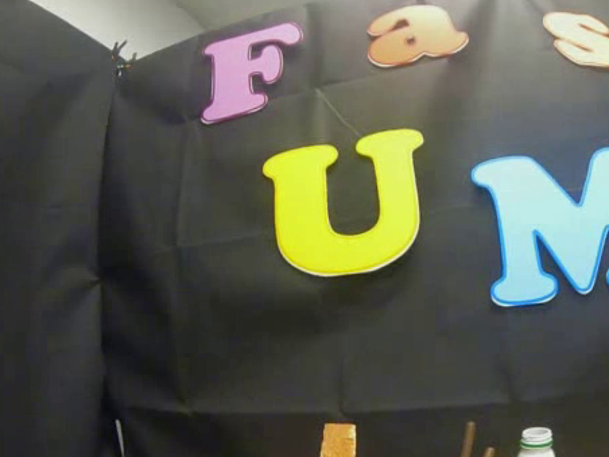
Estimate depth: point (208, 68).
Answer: 1036 mm.
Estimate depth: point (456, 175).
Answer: 748 mm.
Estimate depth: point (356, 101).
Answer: 869 mm.
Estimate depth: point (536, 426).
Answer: 577 mm.
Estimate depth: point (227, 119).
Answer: 961 mm.
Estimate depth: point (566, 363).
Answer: 591 mm.
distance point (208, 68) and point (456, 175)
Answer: 683 mm.
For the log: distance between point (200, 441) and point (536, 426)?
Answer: 636 mm.
